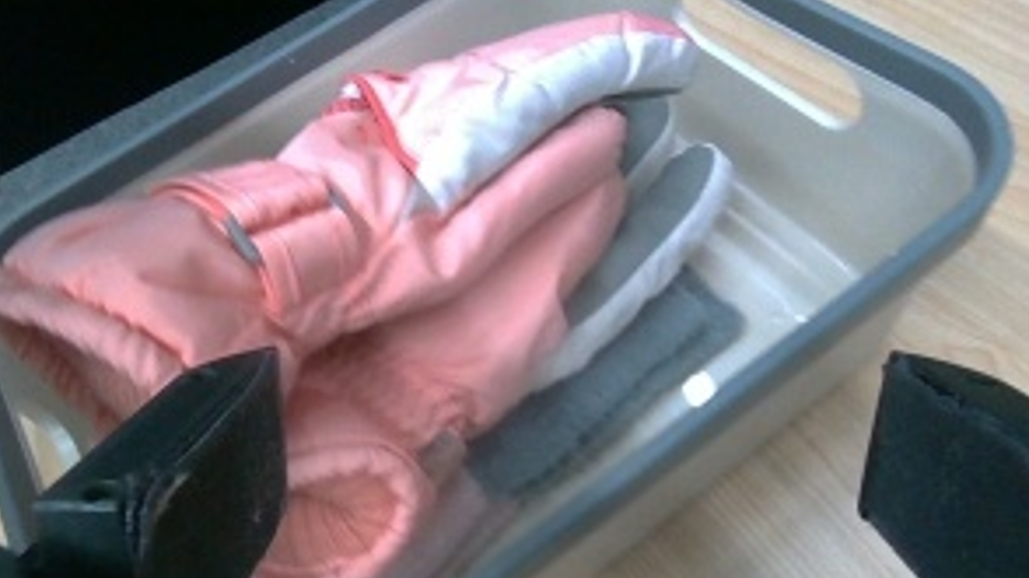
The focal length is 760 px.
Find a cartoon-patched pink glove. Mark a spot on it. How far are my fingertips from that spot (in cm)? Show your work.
Where the fingertips would meet: pixel (559, 404), depth ~ 11.2 cm
Cartoon-patched pink glove: pixel (281, 250), depth ~ 15.6 cm
Ahead = object depth - fingertip depth = 15.6 - 11.2 = 4.4 cm
Right of the fingertips ~ -5.3 cm
Down from the fingertips ~ -2.9 cm
Total distance = sqrt(ahead**2 + right**2 + down**2) = sqrt(4.4**2 + (-5.3)**2 + (-2.9)**2) = 7.5 cm
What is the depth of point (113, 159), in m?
0.252
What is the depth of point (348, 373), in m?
0.202
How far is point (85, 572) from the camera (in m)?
0.062
